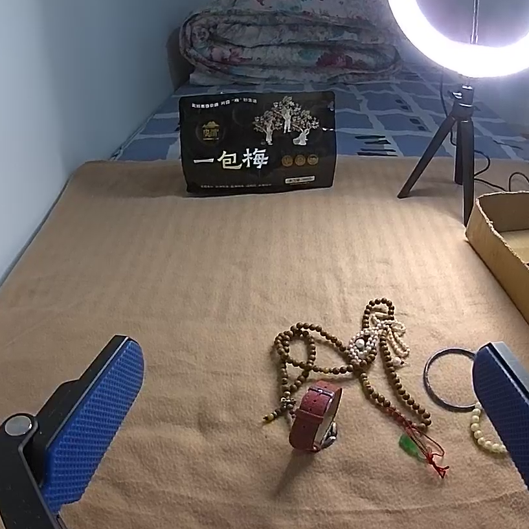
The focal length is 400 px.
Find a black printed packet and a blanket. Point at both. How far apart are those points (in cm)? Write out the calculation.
Black printed packet: pixel (261, 142), depth ≈ 58.7 cm
Blanket: pixel (289, 32), depth ≈ 113.1 cm
Gap in the image plane ≈ 48.0 cm
Depth gap = 113.1 - 58.7 = 54.4 cm
Straight-line distance = √(gap in the image plane² + depth gap²) = √(48.0² + 54.4²) = 72.5 cm
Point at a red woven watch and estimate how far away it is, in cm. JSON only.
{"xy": [311, 432], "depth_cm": 26.0}
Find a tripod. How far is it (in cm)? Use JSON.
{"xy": [458, 116], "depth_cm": 52.7}
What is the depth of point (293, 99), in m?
0.569
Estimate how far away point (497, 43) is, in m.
0.455
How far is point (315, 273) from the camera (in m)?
0.467
